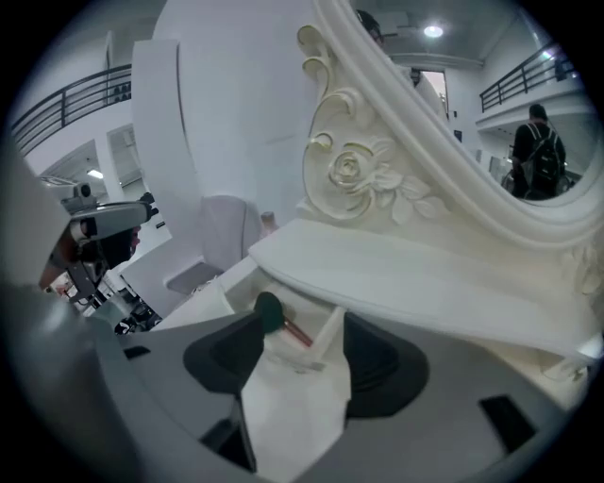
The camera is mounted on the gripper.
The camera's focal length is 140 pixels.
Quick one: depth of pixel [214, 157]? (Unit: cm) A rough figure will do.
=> 43 centimeters.
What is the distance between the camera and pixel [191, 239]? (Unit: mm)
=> 665 millimeters.
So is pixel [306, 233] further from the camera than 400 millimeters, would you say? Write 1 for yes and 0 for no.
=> 0
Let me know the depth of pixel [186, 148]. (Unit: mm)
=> 518 millimeters.
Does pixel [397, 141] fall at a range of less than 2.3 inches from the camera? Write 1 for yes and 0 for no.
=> 0
